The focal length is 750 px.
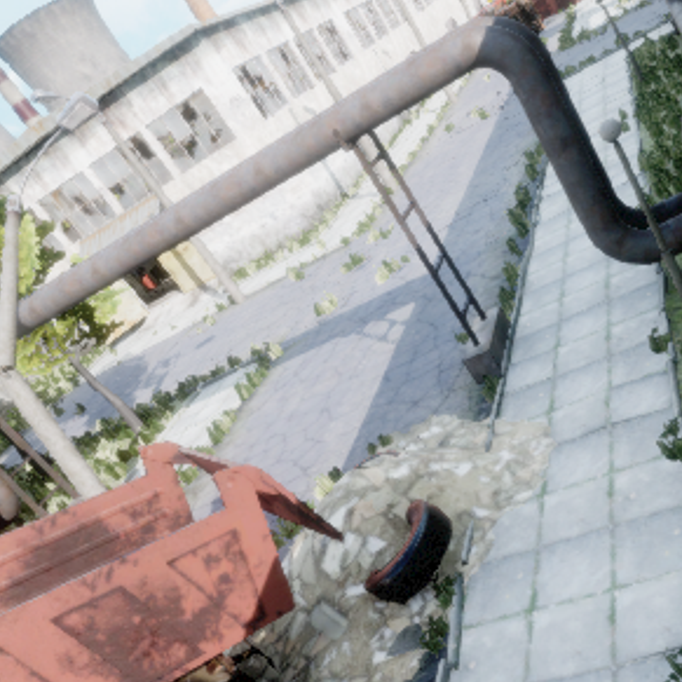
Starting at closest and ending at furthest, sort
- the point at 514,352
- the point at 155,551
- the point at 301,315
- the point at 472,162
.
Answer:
the point at 155,551
the point at 514,352
the point at 301,315
the point at 472,162

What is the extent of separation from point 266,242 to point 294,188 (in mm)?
3399

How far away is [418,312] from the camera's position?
1913 centimetres

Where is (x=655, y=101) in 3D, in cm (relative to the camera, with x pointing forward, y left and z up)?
(2122, -928, 699)

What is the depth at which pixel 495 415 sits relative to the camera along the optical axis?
12.2 meters

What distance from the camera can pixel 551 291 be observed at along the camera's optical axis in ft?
50.3

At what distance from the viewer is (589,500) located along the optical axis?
30.1ft

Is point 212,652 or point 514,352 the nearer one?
point 212,652

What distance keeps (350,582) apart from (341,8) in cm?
4811

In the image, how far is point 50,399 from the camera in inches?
1559

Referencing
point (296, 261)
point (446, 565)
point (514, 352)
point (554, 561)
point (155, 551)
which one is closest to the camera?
point (155, 551)

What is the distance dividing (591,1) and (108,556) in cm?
5473

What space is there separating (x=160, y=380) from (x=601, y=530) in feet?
76.8

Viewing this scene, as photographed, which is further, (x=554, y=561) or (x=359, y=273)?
(x=359, y=273)

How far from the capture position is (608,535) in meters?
8.45

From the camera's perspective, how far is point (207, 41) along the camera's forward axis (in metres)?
35.6

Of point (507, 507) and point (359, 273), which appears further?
point (359, 273)

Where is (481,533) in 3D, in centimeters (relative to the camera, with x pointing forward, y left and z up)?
(990, -196, -263)

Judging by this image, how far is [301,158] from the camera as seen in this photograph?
12686 mm

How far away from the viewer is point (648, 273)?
44.0 ft

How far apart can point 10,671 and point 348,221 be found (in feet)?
96.5

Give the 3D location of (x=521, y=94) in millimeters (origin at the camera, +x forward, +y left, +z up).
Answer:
(11154, -2761, 3658)

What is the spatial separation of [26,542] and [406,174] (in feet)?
96.9
